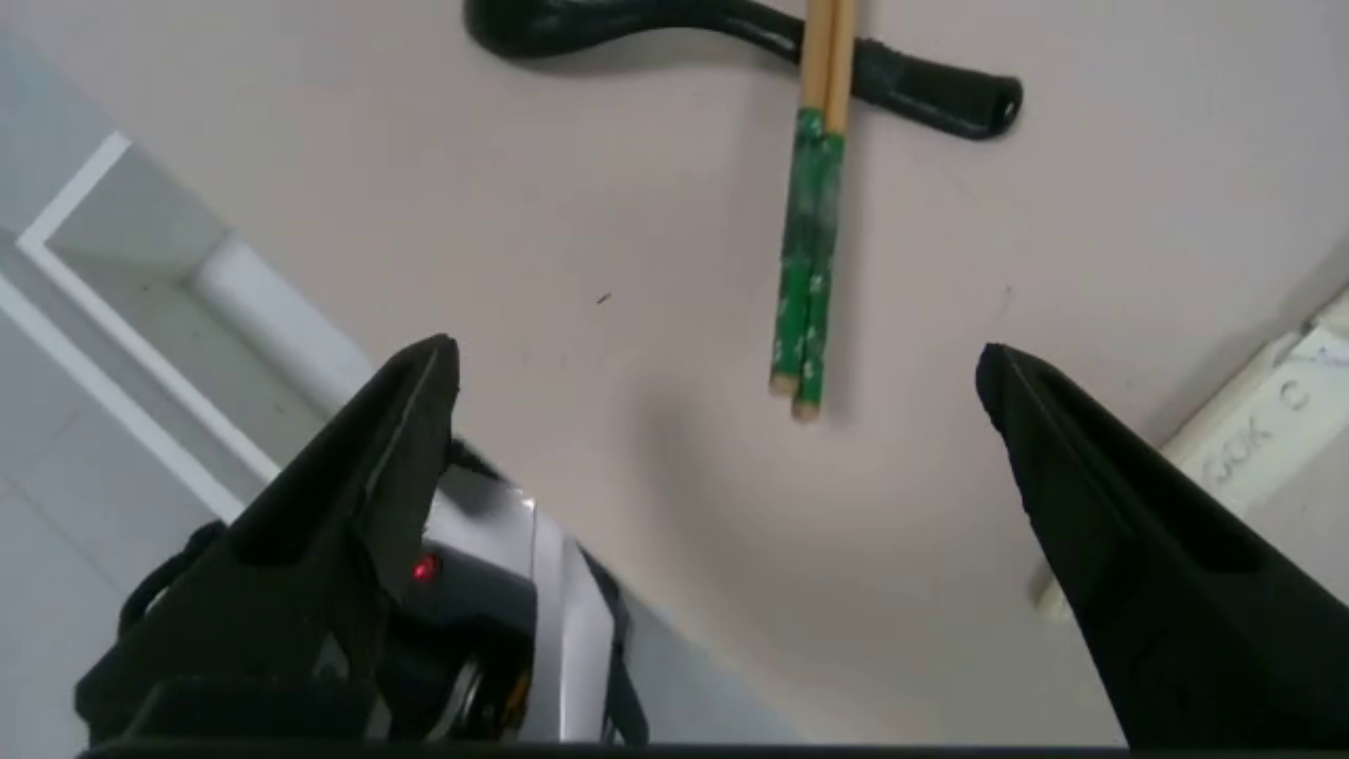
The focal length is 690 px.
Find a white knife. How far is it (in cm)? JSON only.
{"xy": [1276, 401], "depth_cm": 18.7}
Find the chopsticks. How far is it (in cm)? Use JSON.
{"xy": [812, 211], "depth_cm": 17.9}
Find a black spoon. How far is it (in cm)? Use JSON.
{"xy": [941, 93], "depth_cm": 20.0}
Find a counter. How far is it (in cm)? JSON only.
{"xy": [422, 190], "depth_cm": 22.0}
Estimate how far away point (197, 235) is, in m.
0.639
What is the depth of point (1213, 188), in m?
0.200
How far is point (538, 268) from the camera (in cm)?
21.5
